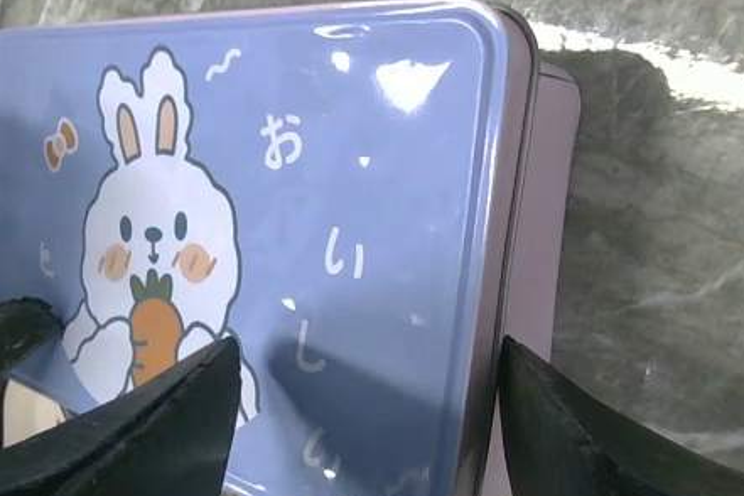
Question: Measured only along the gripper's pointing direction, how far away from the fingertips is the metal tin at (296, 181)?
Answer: Approx. 2.3 cm.

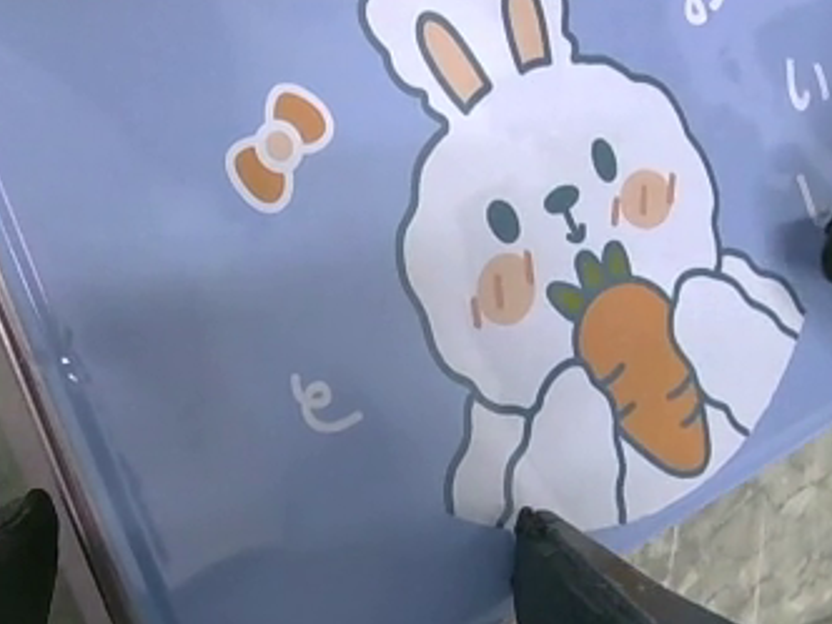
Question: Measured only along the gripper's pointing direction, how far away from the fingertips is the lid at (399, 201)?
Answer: Approx. 3.6 cm.

